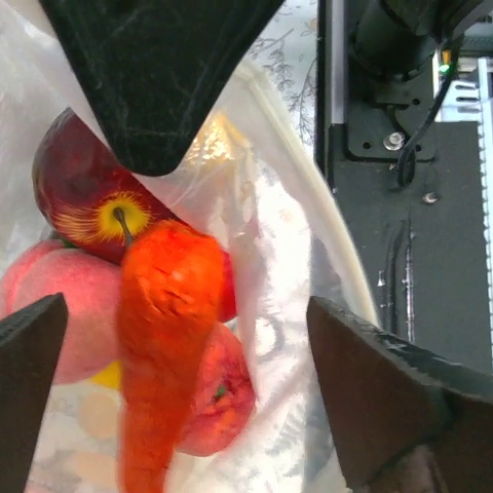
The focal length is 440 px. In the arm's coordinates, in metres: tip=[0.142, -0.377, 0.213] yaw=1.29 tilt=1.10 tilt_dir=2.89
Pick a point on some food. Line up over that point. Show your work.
Food: pixel (217, 415)
Where the gripper would land: (204, 332)
Offset right in the picture ≈ 0.010 m
Offset up in the picture ≈ -0.038 m
Picture right, in the arm's axes = (cos(yaw), sin(yaw)) = (cos(1.29), sin(1.29)) = (0.277, 0.961)
Picture up, in the arm's axes = (-sin(yaw), cos(yaw)) = (-0.961, 0.277)
Move = offset right × picture right + offset up × picture up = 0.010 × (0.277, 0.961) + (-0.038) × (-0.961, 0.277) = (0.039, -0.001) m
New position = tip + move = (0.142, -0.377) + (0.039, -0.001) = (0.181, -0.378) m
Length of the move = √(0.039² + (-0.001)²) = 0.039 m
Lined up to begin with (within 0.02 m)? 0.039 ≥ 0.02, so no
